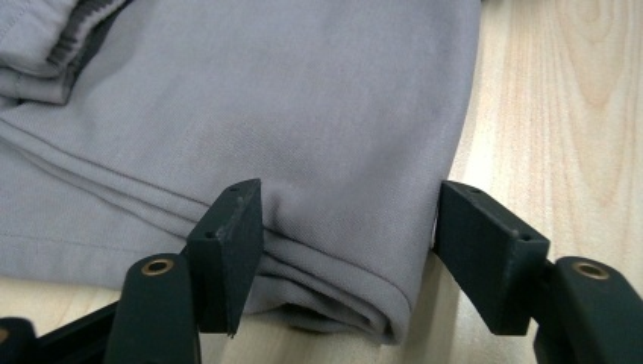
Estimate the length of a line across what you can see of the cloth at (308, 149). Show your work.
Real size: about 12.9 cm
Edges: (65, 106), (447, 174)
Size in the image = sqrt((447 - 65)^2 + (174 - 106)^2) = 388 px
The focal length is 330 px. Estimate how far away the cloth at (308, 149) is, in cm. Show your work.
Depth = focal length * real size / size in the image = 330 * 12.9 / 388 = 11.0 cm
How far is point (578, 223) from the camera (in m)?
0.110
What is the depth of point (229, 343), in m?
0.095
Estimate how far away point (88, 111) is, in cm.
10.9
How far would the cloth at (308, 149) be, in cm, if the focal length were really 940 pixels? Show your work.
Depth = focal length * real size / size in the image = 940 * 12.9 / 388 = 31.3 cm
